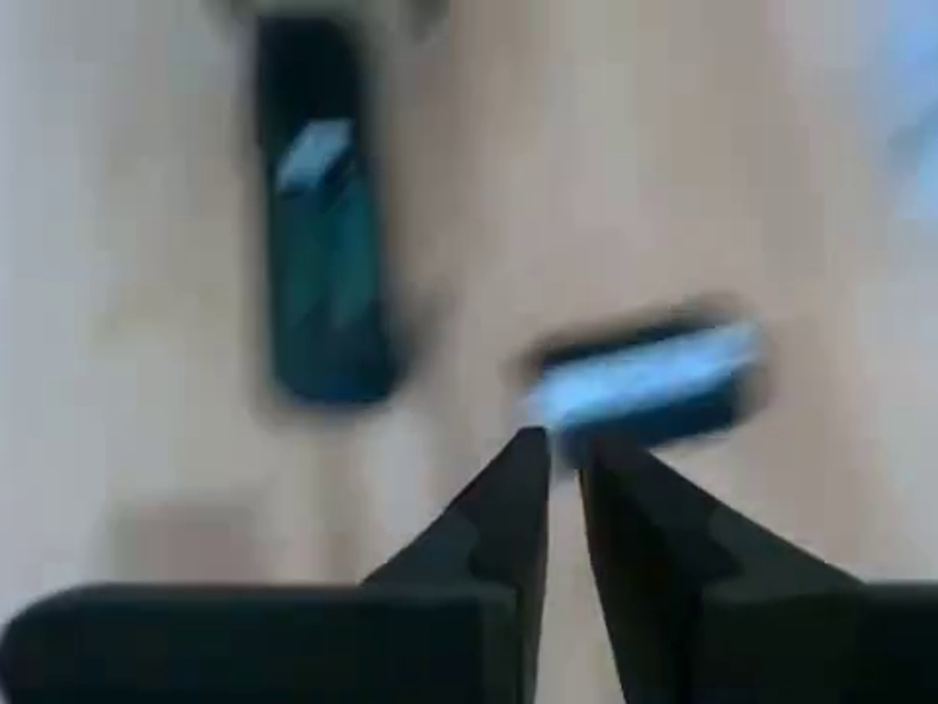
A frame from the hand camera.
(1) Sideways adjustment for the small dark cover near <639, 380>?
Options: right 1.1 inches | left 1.1 inches
Solution: right 1.1 inches
(2) How far forward until the jaws are level with the small dark cover near <639, 380>?
Options: 5.4 inches | 3.3 inches
Solution: 3.3 inches
